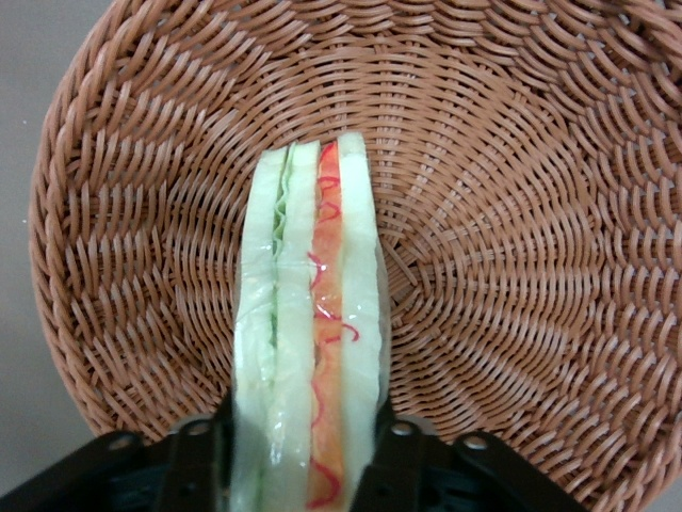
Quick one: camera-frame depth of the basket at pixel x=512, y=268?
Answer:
19.9 centimetres
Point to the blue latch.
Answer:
blue latch not found
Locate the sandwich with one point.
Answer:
x=309, y=309
